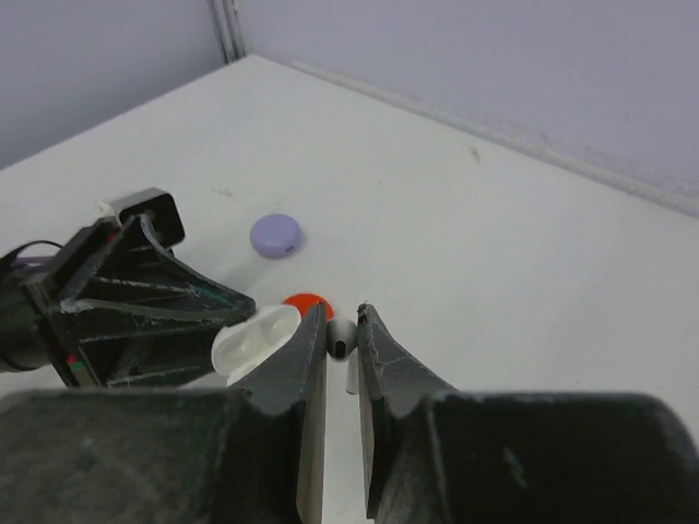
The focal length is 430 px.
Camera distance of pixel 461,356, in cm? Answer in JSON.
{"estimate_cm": 33.1}
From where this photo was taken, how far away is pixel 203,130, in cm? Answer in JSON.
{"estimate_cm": 56.9}
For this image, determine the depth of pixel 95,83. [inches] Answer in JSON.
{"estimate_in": 24.2}
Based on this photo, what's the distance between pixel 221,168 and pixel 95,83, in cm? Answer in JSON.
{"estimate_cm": 28.3}
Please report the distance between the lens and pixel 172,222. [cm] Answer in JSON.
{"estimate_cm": 31.5}
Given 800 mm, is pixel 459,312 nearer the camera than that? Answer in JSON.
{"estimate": true}
